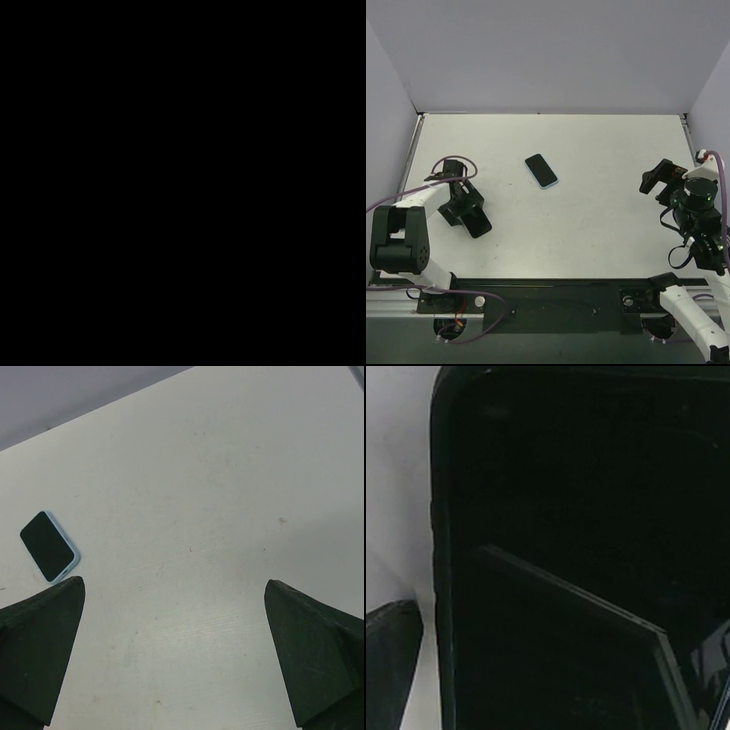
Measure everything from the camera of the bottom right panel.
Input: Which is nearer in depth, the point at (704, 398) or the black phone case seen at (618, 589)?
A: the black phone case seen at (618, 589) B: the point at (704, 398)
Output: B
Input: How far does the point at (465, 442) lie from the point of view of this shot?
A: 11.7 cm B: 4.0 cm C: 6.8 cm
Output: A
Input: Tell me: the point at (502, 376) or the point at (375, 514), which is nearer the camera?
A: the point at (502, 376) B: the point at (375, 514)
Output: A
Input: Find the distance between the point at (641, 491) and the camera.
A: 2.0 cm B: 12.4 cm C: 3.7 cm D: 6.8 cm
Output: B
Input: i need the depth for the point at (695, 377)
A: 23.5 cm B: 11.1 cm
Output: B
Input: How far from the black phone case seen at (618, 589) is the point at (702, 528) (cm)?
Output: 2.3 cm.
Input: Please tell me the depth of the point at (702, 528) as seen from the camera.
A: 24.7 cm B: 12.9 cm
Output: B
Input: Distance of the point at (502, 376) relative to the point at (695, 377)?
A: 1.6 cm B: 0.8 cm C: 3.4 cm
Output: C
